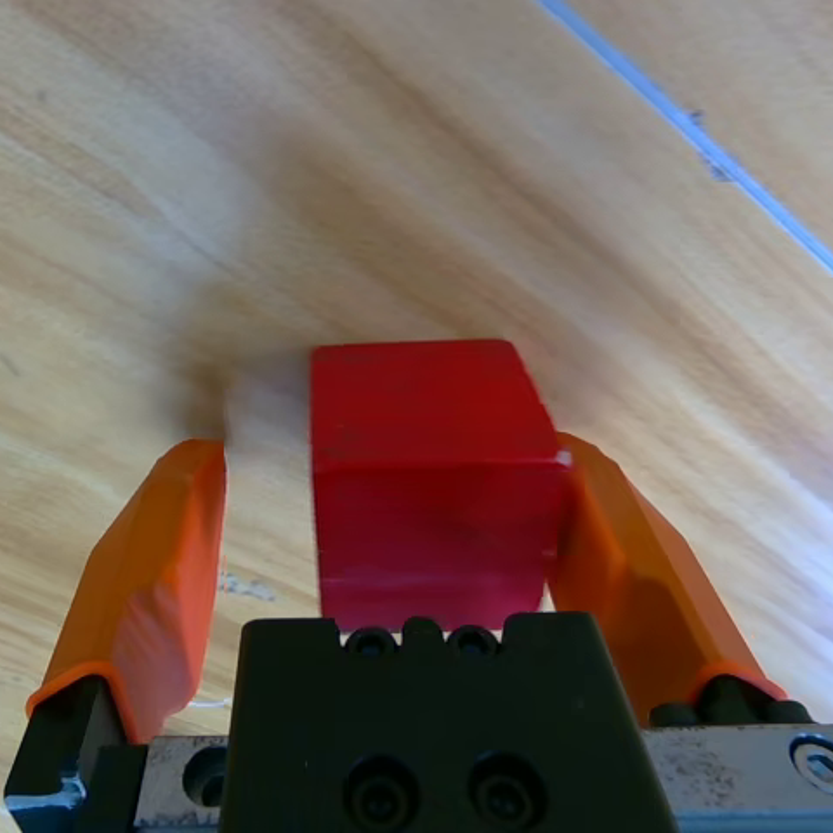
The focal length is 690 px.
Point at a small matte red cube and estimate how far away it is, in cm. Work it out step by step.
Pixel: (436, 460)
Edge pixels: (314, 489), (564, 482)
Span in the image = sqrt((564 - 314)^2 + (489 - 482)^2) = 250 px
Actual span ≈ 3.8 cm
Distance from the camera = focal length * actual span / span in the image = 690 * 3.8 / 250 = 10.5 cm
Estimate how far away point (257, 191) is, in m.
0.119
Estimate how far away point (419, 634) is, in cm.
7.1
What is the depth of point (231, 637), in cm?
18.7
